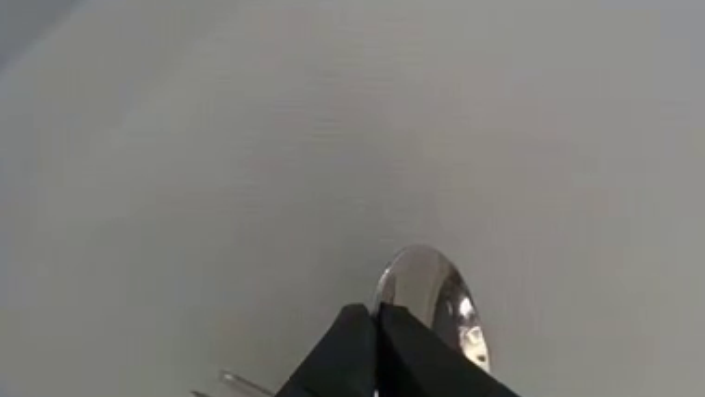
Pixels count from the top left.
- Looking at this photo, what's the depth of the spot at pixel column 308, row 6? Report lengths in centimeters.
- 12.7 centimeters
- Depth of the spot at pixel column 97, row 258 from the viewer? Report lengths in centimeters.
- 12.3 centimeters
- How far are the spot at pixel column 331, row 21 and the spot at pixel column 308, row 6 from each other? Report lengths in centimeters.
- 0.6 centimeters
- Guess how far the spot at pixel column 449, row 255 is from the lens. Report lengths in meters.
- 0.133 meters
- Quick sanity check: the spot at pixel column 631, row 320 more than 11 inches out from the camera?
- no
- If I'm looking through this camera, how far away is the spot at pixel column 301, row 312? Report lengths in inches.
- 5.1 inches
